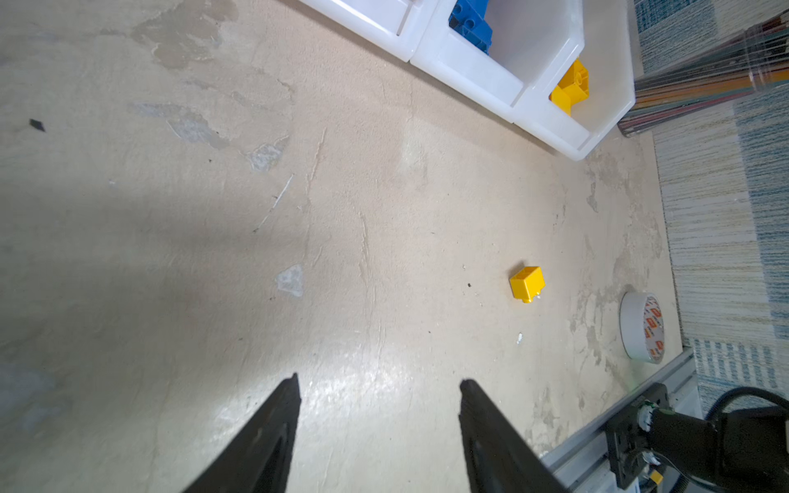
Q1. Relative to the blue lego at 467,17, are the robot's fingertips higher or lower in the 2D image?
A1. lower

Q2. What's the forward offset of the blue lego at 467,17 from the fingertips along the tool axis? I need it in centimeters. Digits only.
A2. 22.3

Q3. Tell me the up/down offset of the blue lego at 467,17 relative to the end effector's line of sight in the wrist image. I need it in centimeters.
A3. up: 13.9

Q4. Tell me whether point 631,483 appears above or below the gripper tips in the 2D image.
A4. below

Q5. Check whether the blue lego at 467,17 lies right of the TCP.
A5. yes

